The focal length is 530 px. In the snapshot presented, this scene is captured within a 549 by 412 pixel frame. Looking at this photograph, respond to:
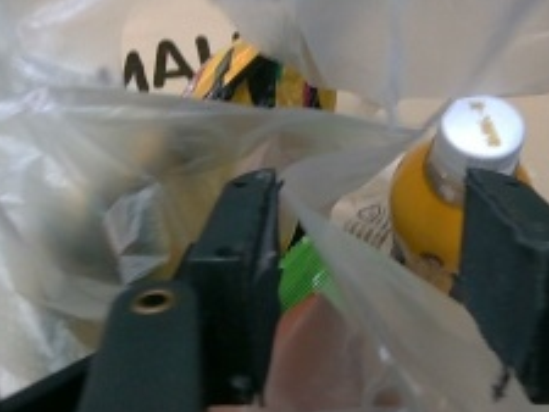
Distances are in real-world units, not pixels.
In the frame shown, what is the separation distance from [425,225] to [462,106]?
5.0cm

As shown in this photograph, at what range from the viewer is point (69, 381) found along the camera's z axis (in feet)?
0.231

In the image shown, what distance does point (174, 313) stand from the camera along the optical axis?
68 millimetres

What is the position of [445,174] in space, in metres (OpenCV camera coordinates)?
(0.063, -0.012, 0.190)

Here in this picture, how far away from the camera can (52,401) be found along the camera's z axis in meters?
0.069

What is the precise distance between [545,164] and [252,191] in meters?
0.311

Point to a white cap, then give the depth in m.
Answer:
[479, 125], 0.178 m

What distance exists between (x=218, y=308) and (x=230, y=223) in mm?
14

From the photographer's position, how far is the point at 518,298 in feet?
0.247

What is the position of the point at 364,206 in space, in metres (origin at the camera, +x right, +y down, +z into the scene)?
(0.060, 0.000, 0.342)

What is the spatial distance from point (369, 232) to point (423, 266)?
111 mm

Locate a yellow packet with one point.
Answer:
(264, 84)

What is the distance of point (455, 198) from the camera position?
0.196 metres

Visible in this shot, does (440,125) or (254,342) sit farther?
(440,125)

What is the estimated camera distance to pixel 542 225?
0.247 feet

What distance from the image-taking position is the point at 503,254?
7.9 centimetres

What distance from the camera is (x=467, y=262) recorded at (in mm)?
96
